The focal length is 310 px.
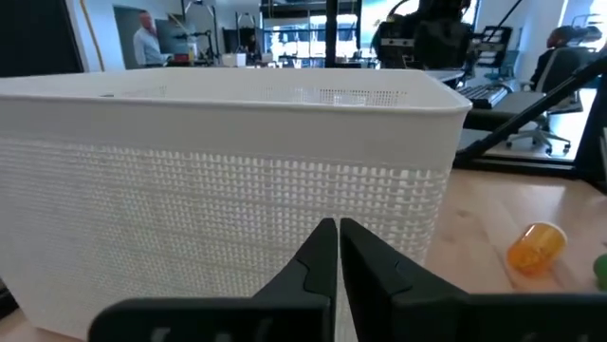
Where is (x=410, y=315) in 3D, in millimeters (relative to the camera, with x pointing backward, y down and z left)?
(-51, 23, -17)

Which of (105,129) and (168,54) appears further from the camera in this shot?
(168,54)

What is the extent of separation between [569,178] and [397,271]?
0.790 metres

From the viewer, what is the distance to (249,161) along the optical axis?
17.0 centimetres

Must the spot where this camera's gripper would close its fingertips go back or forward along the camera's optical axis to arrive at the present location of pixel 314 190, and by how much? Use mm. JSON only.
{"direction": "forward", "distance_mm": 60}

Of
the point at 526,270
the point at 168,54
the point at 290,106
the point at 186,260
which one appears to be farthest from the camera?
the point at 168,54

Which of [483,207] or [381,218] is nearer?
[381,218]

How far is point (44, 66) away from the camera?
6.125ft

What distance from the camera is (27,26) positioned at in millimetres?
1782

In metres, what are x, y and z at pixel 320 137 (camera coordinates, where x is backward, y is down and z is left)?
(-0.156, -0.019, -0.007)

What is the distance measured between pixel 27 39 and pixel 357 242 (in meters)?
2.512

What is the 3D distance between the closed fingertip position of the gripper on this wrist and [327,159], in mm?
57

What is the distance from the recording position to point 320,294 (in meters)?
0.059

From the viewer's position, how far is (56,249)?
24.0 centimetres

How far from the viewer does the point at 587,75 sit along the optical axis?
57.1cm

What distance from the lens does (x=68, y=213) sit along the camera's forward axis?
0.220 metres

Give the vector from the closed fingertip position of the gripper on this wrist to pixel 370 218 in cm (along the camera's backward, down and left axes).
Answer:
(-5.9, 0.4, -2.5)

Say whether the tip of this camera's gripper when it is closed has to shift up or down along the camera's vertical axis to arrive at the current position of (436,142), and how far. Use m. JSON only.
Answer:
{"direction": "up", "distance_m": 0.035}

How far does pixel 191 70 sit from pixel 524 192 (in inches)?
25.04

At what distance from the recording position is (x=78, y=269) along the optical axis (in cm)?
24.5

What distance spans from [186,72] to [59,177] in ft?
0.912

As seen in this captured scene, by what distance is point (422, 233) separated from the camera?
16.7cm

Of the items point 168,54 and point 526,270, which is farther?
point 168,54

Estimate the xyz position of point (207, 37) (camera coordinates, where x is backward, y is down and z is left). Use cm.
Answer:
(-365.5, -164.1, 118.2)

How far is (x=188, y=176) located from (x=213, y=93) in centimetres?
29.1

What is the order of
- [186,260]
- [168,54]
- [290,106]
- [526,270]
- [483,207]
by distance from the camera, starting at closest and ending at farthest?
1. [290,106]
2. [186,260]
3. [526,270]
4. [483,207]
5. [168,54]

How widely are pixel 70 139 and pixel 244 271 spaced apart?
13.8 cm
